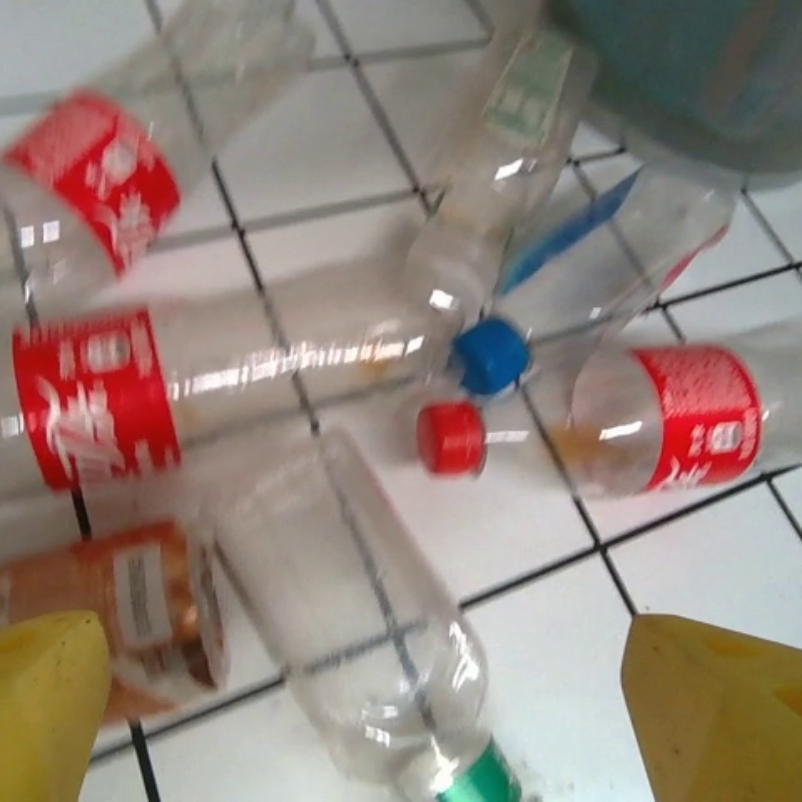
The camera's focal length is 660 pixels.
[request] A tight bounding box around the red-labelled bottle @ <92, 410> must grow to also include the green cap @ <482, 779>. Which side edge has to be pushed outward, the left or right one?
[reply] right
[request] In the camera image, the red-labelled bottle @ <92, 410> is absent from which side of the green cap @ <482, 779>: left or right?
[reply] right
